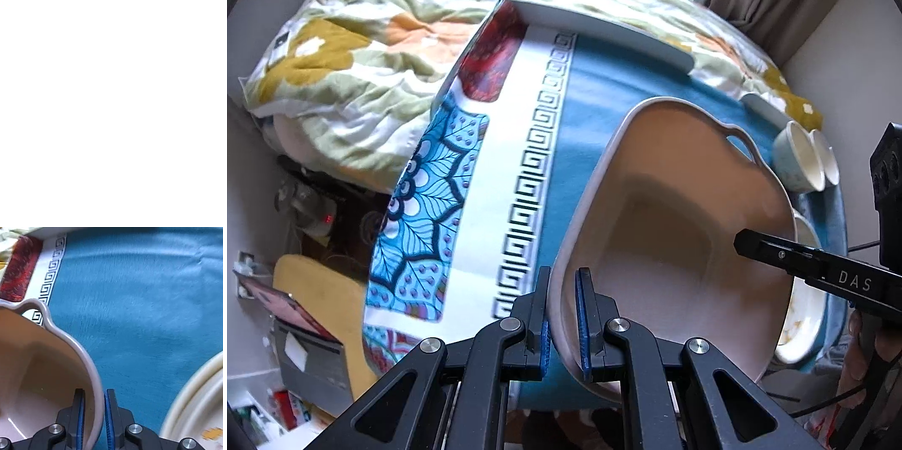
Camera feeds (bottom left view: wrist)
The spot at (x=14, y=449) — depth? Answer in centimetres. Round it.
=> It's about 6 centimetres away.
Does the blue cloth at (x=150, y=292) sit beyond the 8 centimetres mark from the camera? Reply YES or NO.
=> YES
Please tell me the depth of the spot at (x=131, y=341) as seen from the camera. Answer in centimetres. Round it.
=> Estimated at 20 centimetres.
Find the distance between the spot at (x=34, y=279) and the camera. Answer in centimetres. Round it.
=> It's roughly 29 centimetres from the lens.
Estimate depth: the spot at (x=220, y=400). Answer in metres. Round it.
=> 0.12 metres, roughly.
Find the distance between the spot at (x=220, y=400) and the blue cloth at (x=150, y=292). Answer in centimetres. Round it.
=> Around 14 centimetres.
